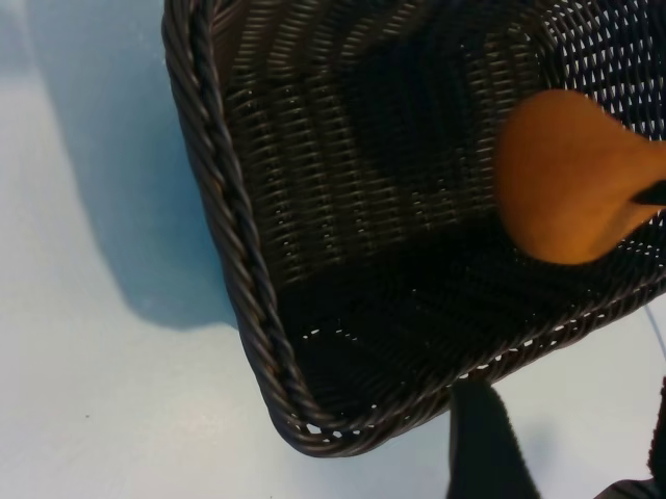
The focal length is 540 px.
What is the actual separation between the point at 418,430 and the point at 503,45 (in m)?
0.265

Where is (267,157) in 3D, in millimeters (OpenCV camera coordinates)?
(-39, -42, 290)

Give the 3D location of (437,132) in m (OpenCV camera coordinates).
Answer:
(0.061, -0.065, 0.337)

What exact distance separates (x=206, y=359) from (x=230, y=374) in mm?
18

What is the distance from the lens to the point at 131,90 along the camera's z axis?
0.880ft

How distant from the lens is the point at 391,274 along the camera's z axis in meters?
0.329

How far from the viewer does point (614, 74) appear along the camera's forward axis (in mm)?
342

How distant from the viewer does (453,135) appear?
1.123 feet

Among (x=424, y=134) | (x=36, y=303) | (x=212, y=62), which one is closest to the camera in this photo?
(x=212, y=62)

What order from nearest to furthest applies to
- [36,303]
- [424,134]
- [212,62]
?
1. [212,62]
2. [36,303]
3. [424,134]

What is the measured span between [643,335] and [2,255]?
0.468m

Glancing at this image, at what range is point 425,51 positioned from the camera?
1.063 ft

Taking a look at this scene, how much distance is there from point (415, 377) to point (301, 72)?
169mm

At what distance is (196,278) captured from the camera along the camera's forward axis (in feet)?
0.970

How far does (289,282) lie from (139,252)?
0.080m

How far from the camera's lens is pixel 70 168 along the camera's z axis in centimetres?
25.8

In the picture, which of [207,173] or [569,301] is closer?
[207,173]

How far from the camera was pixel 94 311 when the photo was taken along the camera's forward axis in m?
0.271

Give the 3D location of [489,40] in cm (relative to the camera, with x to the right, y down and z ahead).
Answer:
(9.5, -12.5, 34.4)

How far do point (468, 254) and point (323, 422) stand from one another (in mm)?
177

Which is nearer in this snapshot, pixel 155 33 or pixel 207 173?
pixel 207 173

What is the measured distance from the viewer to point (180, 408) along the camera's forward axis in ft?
0.982
